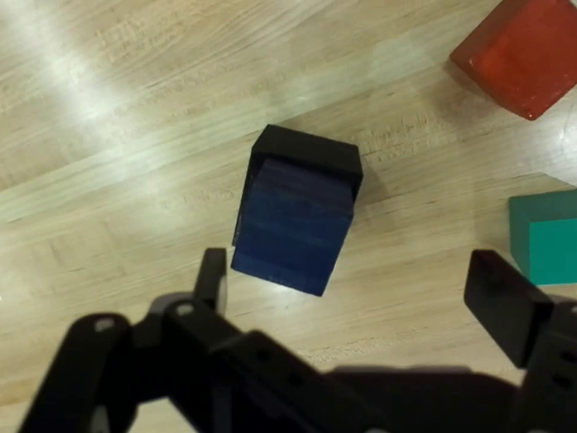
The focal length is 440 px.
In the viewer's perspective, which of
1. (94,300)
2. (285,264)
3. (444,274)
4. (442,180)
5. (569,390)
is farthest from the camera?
(94,300)

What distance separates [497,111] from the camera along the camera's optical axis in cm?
29.2

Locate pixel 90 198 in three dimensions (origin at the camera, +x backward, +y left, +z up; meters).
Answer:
(-0.355, 0.163, 0.015)

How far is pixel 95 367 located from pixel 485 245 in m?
0.300

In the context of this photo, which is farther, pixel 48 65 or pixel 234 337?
pixel 48 65

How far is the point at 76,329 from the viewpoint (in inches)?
4.00

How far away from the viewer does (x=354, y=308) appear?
362 millimetres

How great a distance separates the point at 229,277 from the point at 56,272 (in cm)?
16.1

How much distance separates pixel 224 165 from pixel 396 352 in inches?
8.29

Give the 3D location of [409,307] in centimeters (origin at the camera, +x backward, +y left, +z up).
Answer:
(-35.5, -9.5, -7.2)

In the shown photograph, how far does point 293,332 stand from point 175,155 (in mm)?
178

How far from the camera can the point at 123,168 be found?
1.118 feet

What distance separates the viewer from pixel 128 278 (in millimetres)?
380

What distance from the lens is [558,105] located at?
0.942 ft

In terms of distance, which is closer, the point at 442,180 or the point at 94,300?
the point at 442,180

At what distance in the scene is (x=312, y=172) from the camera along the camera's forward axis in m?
0.245

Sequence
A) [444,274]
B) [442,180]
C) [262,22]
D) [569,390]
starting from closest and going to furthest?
[569,390] → [262,22] → [442,180] → [444,274]

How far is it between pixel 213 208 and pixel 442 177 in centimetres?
17.0

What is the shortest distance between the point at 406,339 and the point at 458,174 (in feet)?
0.471

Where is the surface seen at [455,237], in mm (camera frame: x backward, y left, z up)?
(-328, -122, -16)

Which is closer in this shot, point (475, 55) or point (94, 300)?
point (475, 55)

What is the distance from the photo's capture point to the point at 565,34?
0.712 ft

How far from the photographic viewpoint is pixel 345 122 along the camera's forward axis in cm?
30.5
